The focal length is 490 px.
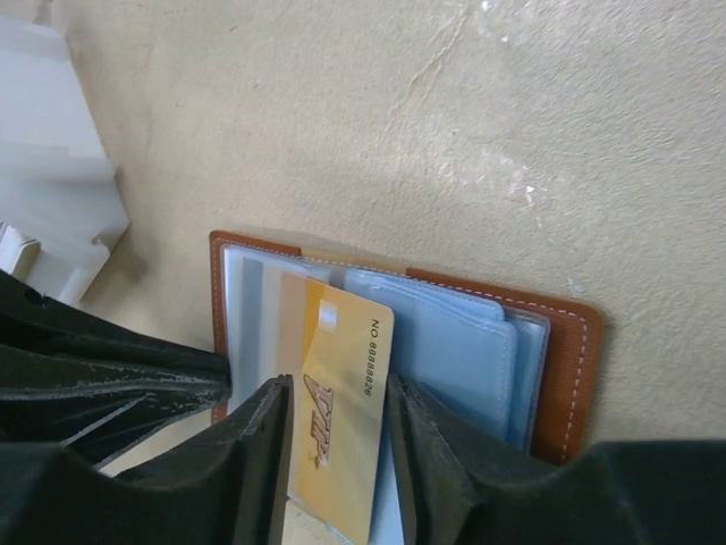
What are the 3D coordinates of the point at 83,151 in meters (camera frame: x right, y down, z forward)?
(-0.157, -0.068, 0.271)

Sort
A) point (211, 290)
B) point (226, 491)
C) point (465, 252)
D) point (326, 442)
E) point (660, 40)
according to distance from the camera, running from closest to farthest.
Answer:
point (226, 491) → point (660, 40) → point (465, 252) → point (326, 442) → point (211, 290)

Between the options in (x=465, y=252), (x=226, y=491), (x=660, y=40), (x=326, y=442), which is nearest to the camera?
(x=226, y=491)

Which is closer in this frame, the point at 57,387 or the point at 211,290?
the point at 57,387

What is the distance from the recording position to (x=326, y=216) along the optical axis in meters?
0.179

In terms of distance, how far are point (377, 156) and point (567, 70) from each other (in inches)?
2.43

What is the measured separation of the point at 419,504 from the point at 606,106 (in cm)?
10.5

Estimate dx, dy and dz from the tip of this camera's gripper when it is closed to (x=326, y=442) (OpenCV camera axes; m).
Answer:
(-0.007, 0.031, 0.022)

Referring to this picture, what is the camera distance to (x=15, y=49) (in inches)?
10.74

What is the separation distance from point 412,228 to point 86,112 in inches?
9.51

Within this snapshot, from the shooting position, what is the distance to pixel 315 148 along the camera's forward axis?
0.180 meters

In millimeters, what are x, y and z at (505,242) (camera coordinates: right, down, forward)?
(39, -8, 138)

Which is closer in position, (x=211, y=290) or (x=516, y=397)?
(x=516, y=397)

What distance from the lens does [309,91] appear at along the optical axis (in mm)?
180

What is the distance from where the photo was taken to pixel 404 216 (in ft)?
0.519

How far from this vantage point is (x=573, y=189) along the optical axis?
0.411 feet

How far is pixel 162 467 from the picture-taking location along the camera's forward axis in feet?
0.239

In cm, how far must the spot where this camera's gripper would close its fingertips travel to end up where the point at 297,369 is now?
3.6

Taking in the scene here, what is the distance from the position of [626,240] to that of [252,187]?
0.142 metres

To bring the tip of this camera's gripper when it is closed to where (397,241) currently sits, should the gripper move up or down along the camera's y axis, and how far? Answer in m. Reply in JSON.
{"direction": "up", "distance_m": 0.038}

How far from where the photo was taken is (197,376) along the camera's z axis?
0.199 metres

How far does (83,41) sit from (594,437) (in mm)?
339

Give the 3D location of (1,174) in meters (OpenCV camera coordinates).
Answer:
(-0.170, -0.046, 0.225)

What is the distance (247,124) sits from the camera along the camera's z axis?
20.3 centimetres

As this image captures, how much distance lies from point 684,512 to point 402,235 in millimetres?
129

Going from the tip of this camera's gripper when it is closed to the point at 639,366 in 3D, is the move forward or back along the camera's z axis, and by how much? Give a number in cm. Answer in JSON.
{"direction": "back", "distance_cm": 2.9}
